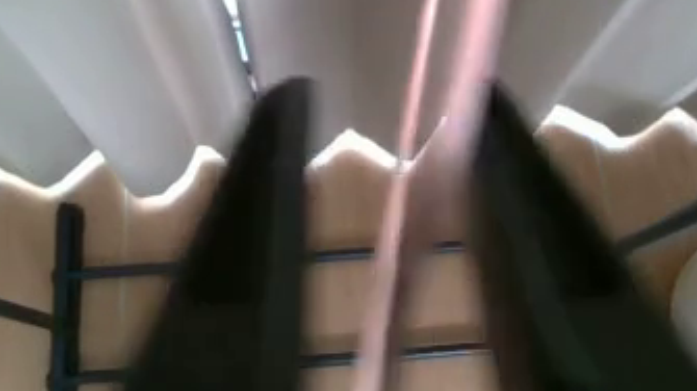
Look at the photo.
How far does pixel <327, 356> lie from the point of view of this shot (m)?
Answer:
Approx. 1.111 m.
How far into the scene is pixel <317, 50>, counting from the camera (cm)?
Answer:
Approx. 80.3 cm.
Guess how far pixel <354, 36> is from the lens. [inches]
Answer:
Approx. 32.1 in.
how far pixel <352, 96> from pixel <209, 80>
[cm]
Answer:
Approx. 25.7 cm.
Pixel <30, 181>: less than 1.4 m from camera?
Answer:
Yes.
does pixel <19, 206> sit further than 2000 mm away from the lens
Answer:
No.
